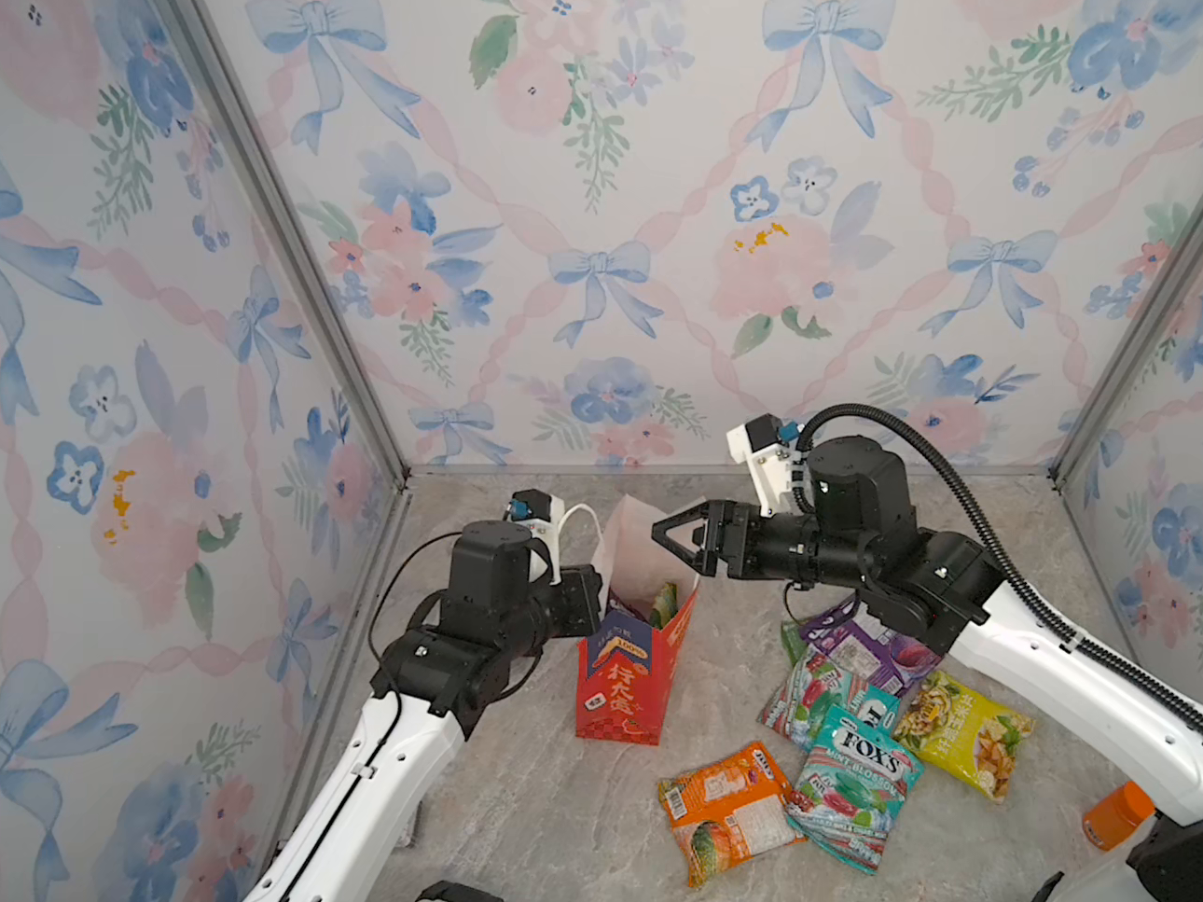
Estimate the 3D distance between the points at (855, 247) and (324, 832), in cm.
90.7
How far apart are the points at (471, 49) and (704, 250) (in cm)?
35.6
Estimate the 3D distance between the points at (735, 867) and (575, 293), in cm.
79.5
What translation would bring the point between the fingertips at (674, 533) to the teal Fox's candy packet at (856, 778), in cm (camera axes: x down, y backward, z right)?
29.8, -18.0, 21.8
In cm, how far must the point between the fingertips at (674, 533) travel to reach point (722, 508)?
10.0
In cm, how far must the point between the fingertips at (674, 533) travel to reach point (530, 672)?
19.3
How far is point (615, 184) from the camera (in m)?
0.901
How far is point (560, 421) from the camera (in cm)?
119.4
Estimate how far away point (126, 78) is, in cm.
67.2
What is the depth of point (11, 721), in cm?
54.5
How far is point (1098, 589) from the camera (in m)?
1.125
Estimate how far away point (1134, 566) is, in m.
1.082
